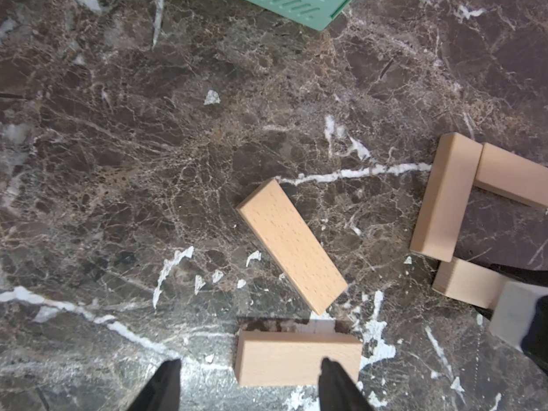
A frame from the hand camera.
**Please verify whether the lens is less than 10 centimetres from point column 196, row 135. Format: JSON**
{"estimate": false}

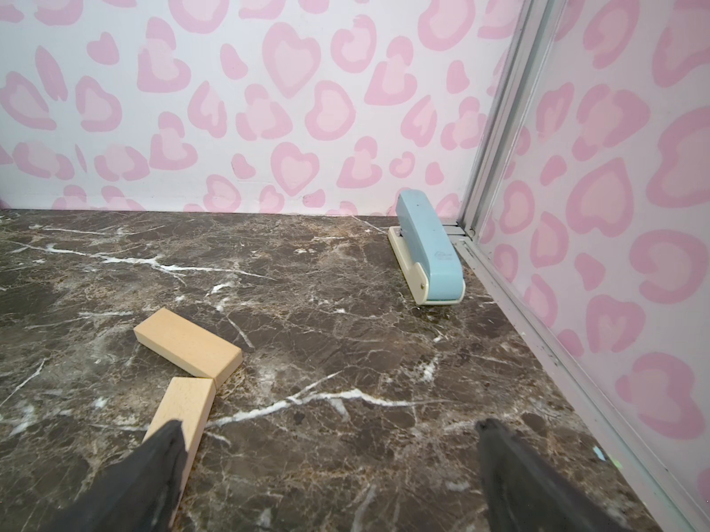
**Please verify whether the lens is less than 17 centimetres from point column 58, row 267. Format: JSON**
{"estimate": false}

